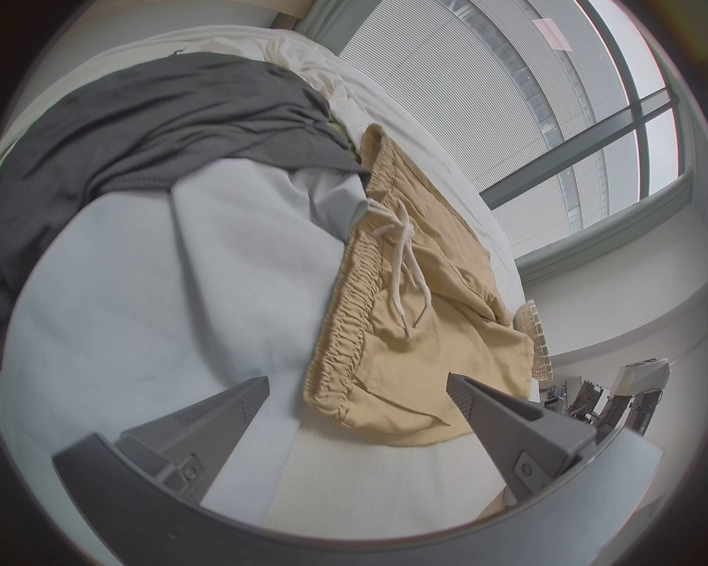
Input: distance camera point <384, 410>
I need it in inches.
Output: Close to 4.5 inches.
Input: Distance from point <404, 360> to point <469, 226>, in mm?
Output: I'd say 451 millimetres.
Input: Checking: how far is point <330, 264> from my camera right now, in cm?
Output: The camera is 13.4 centimetres from point <330, 264>.
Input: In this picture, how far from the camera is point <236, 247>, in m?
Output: Close to 0.086 metres.
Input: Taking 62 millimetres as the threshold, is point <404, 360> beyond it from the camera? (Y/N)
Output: Y.
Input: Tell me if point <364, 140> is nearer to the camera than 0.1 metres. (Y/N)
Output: N.
